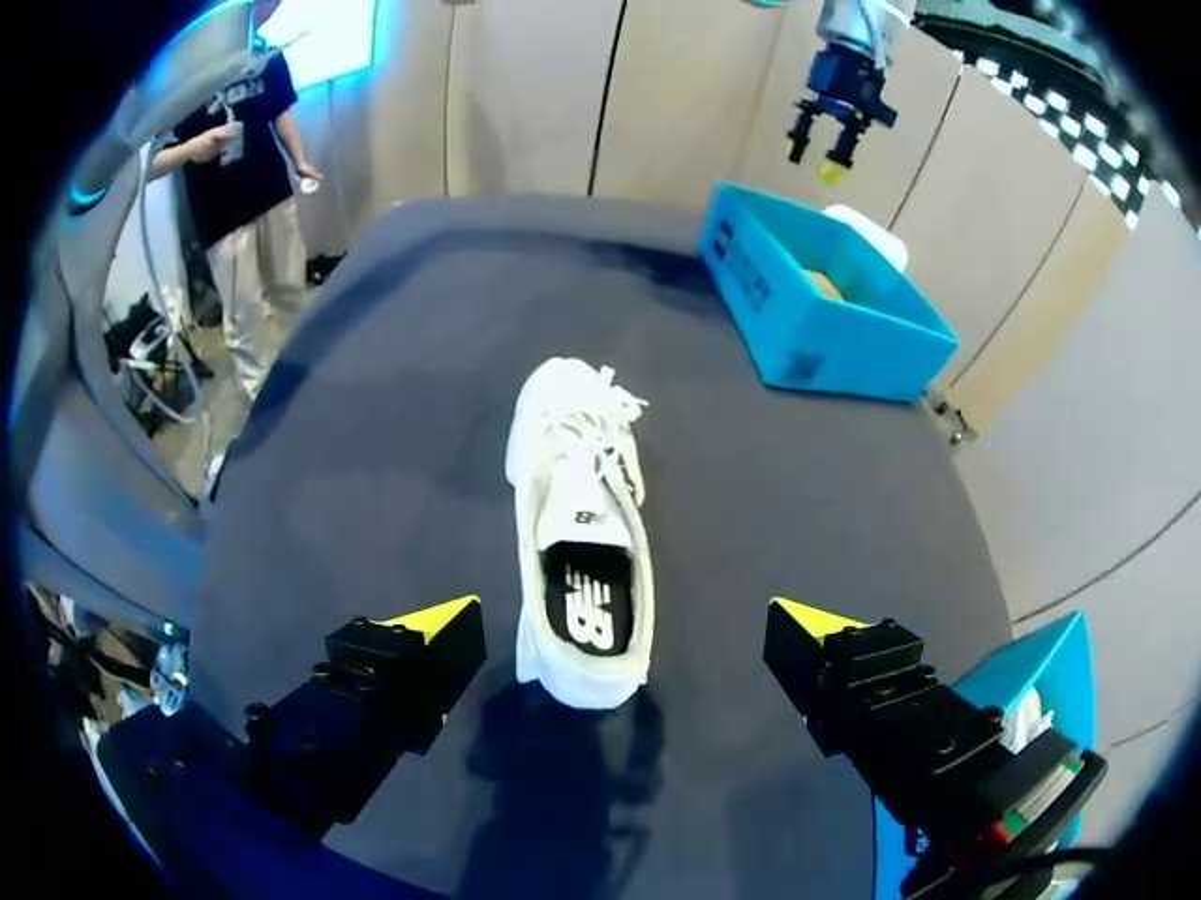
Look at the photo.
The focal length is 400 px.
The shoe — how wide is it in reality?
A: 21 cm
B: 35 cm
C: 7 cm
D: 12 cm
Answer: C: 7 cm
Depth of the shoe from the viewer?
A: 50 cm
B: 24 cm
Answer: B: 24 cm
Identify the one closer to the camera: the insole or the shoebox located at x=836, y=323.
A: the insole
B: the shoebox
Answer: A: the insole
